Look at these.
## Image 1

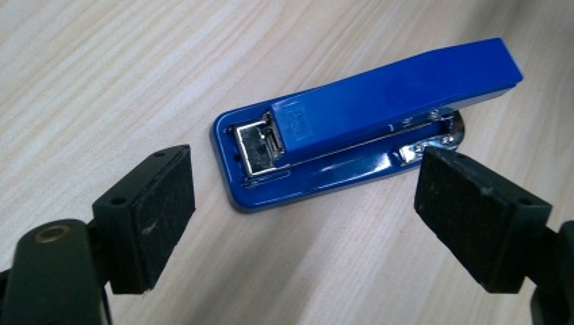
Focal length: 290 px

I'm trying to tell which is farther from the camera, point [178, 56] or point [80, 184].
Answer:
point [178, 56]
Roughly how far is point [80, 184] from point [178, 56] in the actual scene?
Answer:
~0.079 m
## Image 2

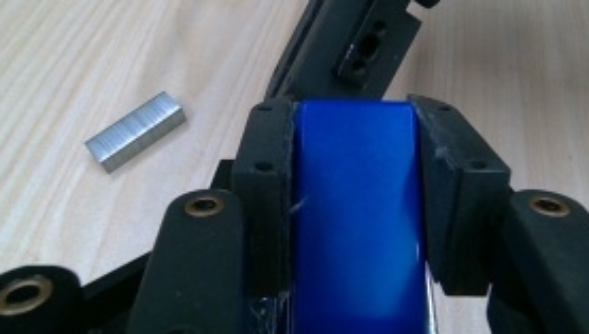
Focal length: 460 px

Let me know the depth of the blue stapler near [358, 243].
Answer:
~0.073 m
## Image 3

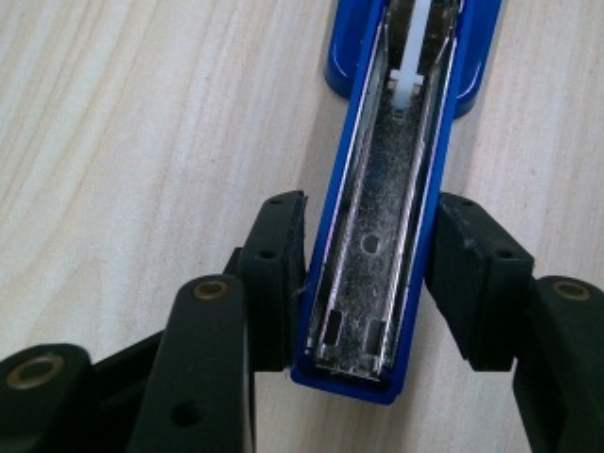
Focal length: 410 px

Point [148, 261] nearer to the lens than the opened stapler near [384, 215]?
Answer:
no
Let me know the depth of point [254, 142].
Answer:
~0.134 m
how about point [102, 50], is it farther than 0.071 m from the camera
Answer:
yes
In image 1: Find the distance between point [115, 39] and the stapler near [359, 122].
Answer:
~0.132 m
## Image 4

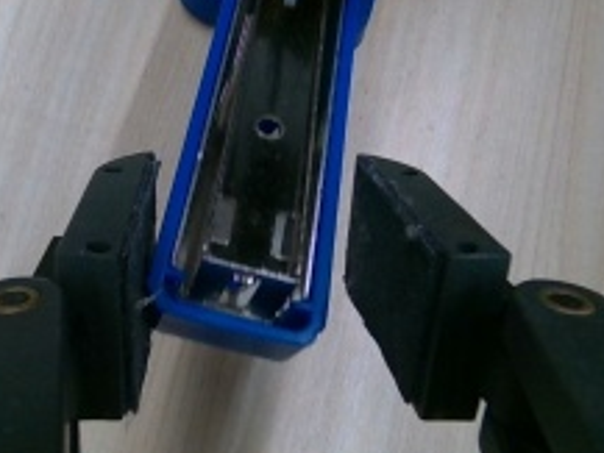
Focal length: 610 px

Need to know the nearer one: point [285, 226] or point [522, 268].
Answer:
point [285, 226]
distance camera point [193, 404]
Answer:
~0.134 m
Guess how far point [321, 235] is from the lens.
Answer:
~0.088 m
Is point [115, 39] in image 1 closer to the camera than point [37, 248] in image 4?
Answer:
no
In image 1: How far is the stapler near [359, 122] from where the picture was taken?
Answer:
~0.117 m
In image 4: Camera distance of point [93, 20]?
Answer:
~0.146 m
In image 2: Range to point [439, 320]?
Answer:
~0.143 m
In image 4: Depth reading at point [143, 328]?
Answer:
~0.084 m
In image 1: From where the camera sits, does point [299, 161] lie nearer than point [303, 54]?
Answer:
yes
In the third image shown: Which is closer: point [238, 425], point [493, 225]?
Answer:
point [238, 425]
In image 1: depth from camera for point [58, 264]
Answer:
~0.055 m
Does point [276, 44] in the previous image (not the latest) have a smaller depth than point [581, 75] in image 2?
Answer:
yes
